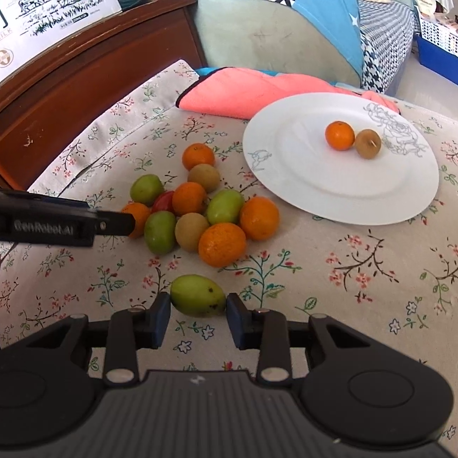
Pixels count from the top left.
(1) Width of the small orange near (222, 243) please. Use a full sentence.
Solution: A gripper closing on the small orange near (222, 243) needs an opening of about 1.4 inches.
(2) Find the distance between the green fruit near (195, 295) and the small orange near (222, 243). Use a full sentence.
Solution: The distance of the green fruit near (195, 295) from the small orange near (222, 243) is about 1.9 inches.
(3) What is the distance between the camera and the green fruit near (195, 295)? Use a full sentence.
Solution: Relative to the camera, the green fruit near (195, 295) sits at a depth of 5.4 inches.
